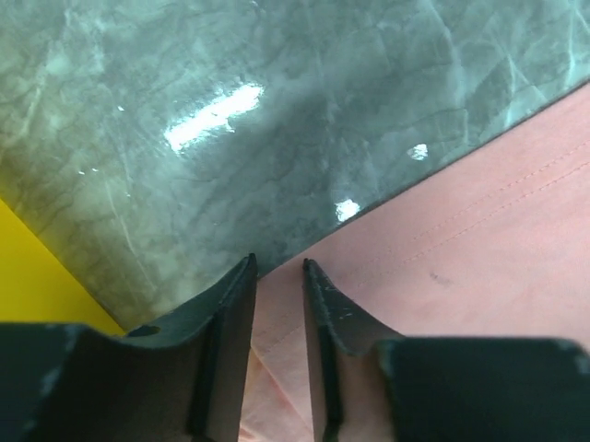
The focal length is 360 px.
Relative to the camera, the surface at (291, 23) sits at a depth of 119 millimeters.
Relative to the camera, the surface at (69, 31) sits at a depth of 119 millimeters.
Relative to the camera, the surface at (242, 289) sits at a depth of 111 millimeters.
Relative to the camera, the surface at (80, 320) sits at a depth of 139 millimeters.
